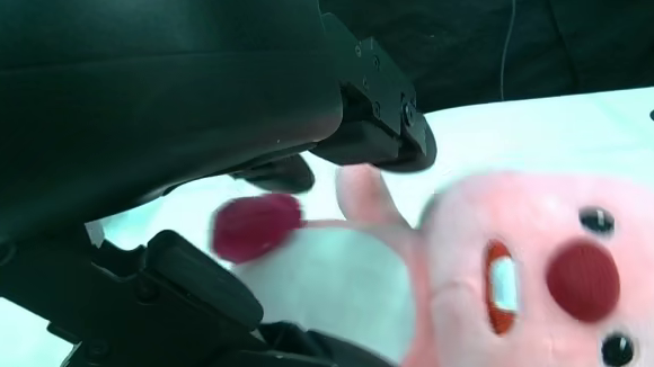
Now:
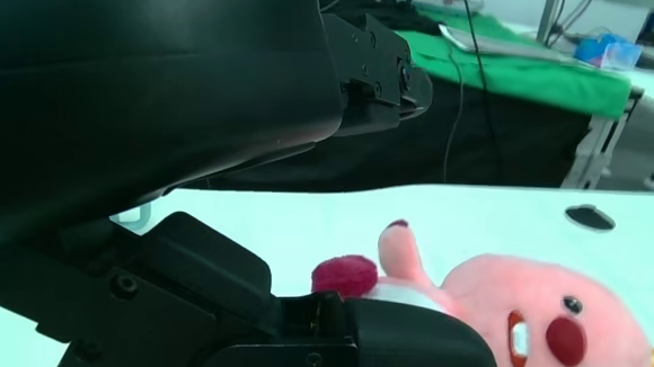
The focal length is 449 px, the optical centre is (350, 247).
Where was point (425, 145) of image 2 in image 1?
[475, 63]
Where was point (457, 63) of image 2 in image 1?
out of view
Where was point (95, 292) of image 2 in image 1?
on the gripper
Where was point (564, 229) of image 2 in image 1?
[649, 135]
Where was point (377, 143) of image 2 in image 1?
[417, 69]
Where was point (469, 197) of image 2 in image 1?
[519, 112]
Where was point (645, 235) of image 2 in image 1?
out of view
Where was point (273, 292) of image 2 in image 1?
hidden
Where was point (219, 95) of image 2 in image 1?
on the gripper
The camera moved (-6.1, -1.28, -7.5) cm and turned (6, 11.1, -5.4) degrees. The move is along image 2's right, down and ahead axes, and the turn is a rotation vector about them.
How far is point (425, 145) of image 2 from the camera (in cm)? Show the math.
In image 1: (475, 63)
Lens distortion: small
With the camera's turn undone = (475, 63) rotated by (-6, -11.1, 5.4) degrees = (396, 129)
Parallax in x = 396 - 425 = -29 px
Pixels from centre = 396 - 350 = 46 px
Depth = (focal length · move right - pixels from centre · move ahead) / parallax = (449 · (-6.1) - 46 · (-7.5)) / (-29) = (-2738.9 - (-345)) / (-29) = -2393.9 / (-29) = 82.5 cm
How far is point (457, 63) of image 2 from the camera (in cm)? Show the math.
In image 1: out of view, so can't triangulate
Depth by eye ≈ 79.1 cm
